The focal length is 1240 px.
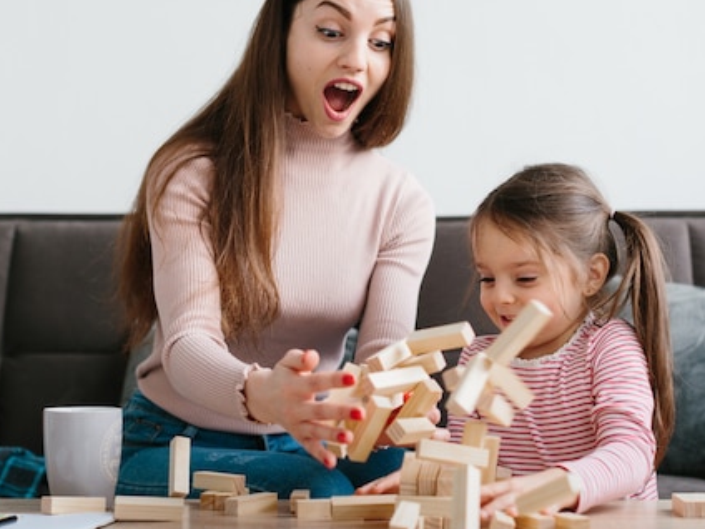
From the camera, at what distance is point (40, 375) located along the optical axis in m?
2.76

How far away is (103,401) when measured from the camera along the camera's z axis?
2726 millimetres

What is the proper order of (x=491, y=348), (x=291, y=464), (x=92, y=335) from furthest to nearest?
(x=92, y=335) > (x=291, y=464) > (x=491, y=348)

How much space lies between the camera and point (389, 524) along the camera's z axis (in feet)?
3.96

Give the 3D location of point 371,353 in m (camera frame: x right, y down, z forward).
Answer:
(0.03, 0.14, 1.99)

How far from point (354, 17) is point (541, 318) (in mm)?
826

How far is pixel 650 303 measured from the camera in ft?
5.76

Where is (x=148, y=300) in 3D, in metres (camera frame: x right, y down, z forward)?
(-0.34, 0.06, 2.08)

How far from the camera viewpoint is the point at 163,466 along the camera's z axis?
5.56ft

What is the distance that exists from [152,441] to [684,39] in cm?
184

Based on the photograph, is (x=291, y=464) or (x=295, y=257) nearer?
(x=291, y=464)

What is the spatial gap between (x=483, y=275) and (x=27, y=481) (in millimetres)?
1012

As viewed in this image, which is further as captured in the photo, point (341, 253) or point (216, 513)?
point (341, 253)

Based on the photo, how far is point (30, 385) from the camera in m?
2.75

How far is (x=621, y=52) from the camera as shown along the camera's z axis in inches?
122

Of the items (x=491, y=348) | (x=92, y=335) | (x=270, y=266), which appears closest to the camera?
(x=491, y=348)

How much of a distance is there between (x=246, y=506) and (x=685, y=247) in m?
1.68

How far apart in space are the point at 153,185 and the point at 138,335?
1.02ft

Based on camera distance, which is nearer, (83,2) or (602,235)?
(602,235)

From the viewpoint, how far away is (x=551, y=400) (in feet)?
5.62

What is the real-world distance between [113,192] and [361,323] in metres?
1.28

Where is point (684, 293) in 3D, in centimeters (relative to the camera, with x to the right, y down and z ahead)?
(71, 6, 263)

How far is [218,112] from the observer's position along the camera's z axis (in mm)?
2063
